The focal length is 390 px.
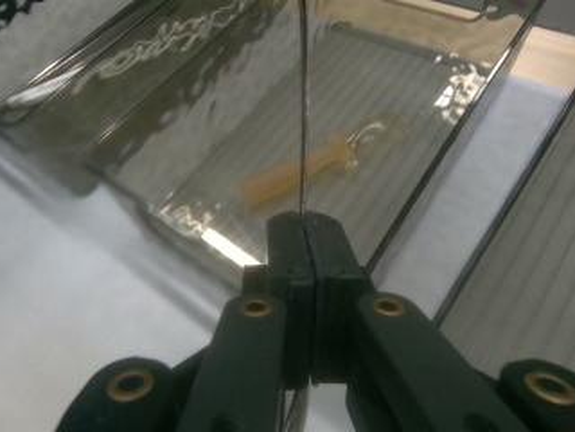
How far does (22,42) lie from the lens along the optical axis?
32.4cm

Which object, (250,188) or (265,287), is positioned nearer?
(265,287)

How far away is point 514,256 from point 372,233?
0.08 meters

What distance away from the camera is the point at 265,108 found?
0.30m

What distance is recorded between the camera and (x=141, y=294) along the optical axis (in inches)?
9.21

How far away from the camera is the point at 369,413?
67 mm

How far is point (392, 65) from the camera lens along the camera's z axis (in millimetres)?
319

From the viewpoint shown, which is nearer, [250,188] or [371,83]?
[250,188]

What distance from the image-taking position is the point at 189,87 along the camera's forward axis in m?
0.24

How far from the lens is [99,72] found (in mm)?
239

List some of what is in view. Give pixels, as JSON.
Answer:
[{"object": "thin metal utensil", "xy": [306, 105]}]

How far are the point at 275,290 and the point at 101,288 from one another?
0.20 m

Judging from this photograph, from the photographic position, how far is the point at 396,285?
22.5 cm

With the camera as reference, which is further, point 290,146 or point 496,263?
point 290,146

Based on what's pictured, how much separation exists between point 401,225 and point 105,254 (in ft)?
0.62

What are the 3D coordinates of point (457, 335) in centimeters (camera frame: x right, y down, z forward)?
(8.8, 6.2, 20.7)

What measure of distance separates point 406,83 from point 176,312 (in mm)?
237

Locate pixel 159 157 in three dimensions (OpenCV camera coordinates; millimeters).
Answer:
(-81, -37, 241)
